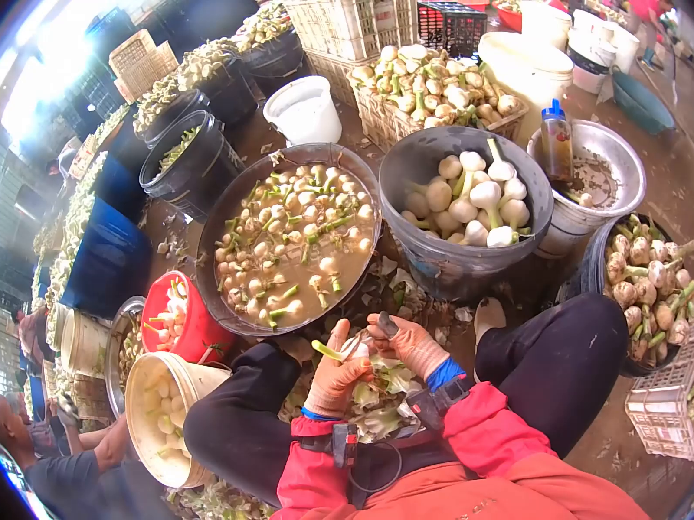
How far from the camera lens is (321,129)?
2.840 feet

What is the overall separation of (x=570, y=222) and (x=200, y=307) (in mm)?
982

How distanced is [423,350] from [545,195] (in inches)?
14.33

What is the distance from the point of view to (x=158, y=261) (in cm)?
117.1

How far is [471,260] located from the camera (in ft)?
1.28

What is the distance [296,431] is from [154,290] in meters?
0.71

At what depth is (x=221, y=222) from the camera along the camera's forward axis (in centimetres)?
87.2

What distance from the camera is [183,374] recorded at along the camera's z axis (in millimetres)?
428

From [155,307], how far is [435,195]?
91.7cm

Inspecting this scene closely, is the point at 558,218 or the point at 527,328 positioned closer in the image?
the point at 527,328

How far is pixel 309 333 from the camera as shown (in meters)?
0.75

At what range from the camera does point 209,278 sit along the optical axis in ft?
2.56

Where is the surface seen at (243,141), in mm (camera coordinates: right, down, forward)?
(-590, -669, 1333)

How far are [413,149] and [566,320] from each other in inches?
17.25

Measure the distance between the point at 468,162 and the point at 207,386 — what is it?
2.363ft

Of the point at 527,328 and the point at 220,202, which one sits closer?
the point at 527,328

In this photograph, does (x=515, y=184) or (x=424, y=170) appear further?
(x=424, y=170)

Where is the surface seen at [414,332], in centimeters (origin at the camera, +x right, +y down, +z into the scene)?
(10.4, 11.4, 40.1)

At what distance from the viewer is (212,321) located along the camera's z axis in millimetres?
725

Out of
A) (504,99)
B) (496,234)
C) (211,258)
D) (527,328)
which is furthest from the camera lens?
(211,258)

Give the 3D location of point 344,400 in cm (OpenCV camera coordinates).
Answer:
(-0.7, 21.6, 37.5)

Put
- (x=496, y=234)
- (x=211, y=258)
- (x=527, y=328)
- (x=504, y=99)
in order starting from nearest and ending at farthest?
(x=527, y=328) → (x=496, y=234) → (x=504, y=99) → (x=211, y=258)

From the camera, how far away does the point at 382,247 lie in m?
0.77
